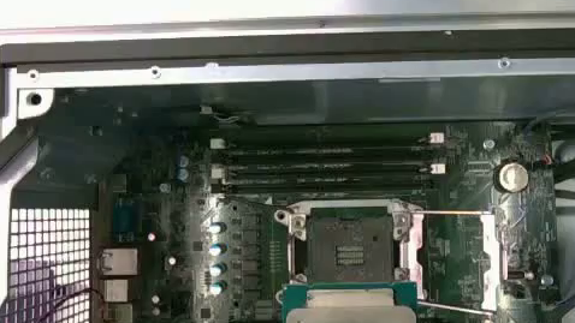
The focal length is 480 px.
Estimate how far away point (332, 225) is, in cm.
32.8
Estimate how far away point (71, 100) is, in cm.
22.5
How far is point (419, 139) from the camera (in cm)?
33.1
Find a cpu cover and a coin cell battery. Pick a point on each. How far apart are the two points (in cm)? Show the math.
Cpu cover: pixel (488, 262), depth ~ 32.7 cm
Coin cell battery: pixel (514, 175), depth ~ 32.6 cm
Difference in the image plane ~ 6.2 cm
Depth difference = 32.7 - 32.6 = 0.1 cm
Straight-line distance = sqrt(difference in the image plane**2 + depth difference**2) = sqrt(6.2**2 + 0.1**2) = 6.2 cm
